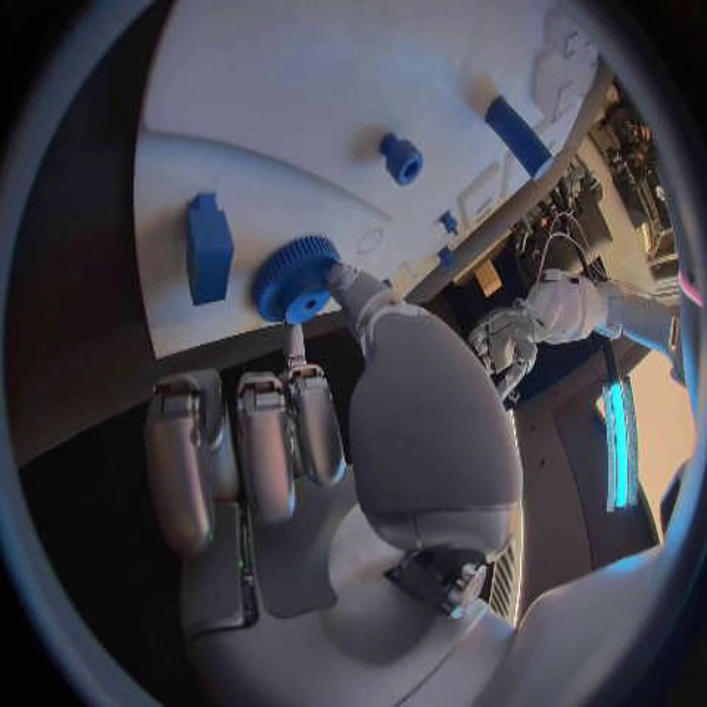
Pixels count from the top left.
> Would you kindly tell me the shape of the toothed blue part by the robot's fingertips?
Round, like a disc
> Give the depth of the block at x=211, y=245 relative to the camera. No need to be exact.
about 0.05m
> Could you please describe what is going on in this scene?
A grey robotic hand is reaching towards a blue gear at a pale board, with its thumb and a finger touching the gear. Several other blue parts are spread over the board. To the right there are another robotic hand, a glowing cyan light and a cluttered background.
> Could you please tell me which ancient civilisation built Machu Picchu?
Machu Picchu was built by the Inca civilisation.
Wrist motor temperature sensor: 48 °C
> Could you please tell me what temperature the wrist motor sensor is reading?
48 °C
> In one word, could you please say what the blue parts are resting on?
Board
